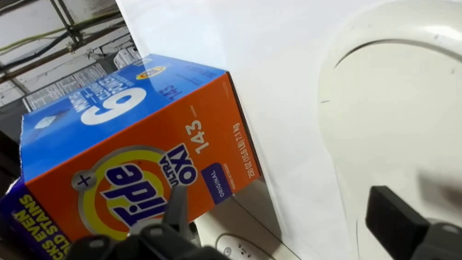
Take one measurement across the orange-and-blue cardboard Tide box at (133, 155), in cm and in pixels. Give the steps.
Physical span ≈ 28.2 cm
Edge pixels: (2, 217), (239, 105)
Span in pixels = √((239 − 2)² + (217 − 105)²) = 262 px
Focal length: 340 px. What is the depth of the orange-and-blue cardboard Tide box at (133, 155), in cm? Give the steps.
Distance = focal length × physical span / span in pixels = 340 × 28.2 / 262 = 36.6 cm
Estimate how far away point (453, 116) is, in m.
0.181
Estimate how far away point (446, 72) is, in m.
0.171
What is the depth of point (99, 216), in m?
0.373
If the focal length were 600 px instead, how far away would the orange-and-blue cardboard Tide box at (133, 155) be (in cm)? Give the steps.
Distance = focal length × physical span / span in pixels = 600 × 28.2 / 262 = 64.6 cm
